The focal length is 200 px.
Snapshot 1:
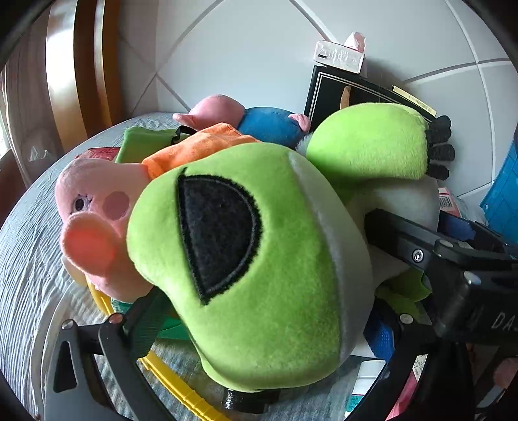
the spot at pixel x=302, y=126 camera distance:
237 millimeters
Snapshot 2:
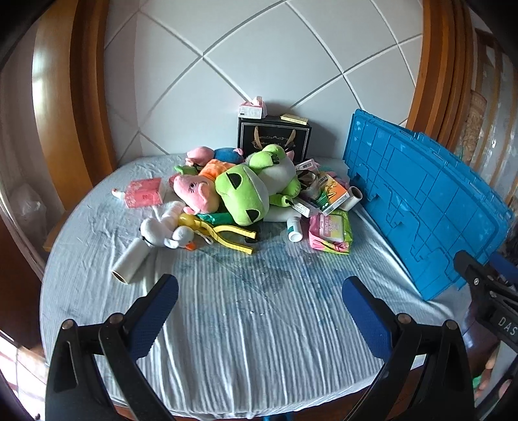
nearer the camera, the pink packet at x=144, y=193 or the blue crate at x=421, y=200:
the blue crate
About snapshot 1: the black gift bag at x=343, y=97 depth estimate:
271 millimeters
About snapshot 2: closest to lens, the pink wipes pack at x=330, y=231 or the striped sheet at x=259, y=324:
the striped sheet
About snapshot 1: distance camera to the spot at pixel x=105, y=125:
461 millimeters
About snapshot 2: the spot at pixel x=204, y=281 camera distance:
377 millimeters
